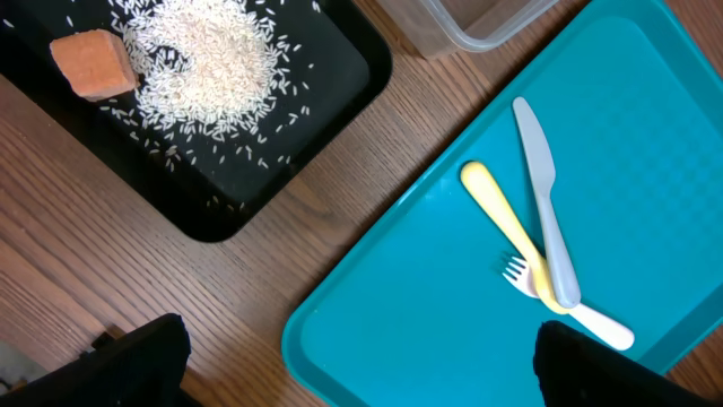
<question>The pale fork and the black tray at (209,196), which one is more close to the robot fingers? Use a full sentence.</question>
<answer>Relative to the fingertips, the closer of the pale fork and the black tray is the black tray.</answer>
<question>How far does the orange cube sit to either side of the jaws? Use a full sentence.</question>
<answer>The side-to-side move that centers the gripper on the orange cube is 0.18 m to the left.</answer>
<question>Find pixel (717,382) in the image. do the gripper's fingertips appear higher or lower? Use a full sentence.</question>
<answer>The gripper's fingertips are higher in the image.</answer>
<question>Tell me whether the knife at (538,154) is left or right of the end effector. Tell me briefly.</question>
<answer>The knife is positioned to the gripper's right.</answer>
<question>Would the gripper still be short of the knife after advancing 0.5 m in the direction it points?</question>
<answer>no</answer>
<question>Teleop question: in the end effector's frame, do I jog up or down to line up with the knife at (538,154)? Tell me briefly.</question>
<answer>Move the gripper down.</answer>
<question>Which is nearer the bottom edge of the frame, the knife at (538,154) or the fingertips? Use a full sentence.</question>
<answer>The fingertips are closer to the bottom edge than the knife at (538,154).</answer>
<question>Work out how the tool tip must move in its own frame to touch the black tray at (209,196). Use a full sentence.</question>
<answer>Shift 0.12 m to the left, 0.05 m down and 0.19 m forward.</answer>
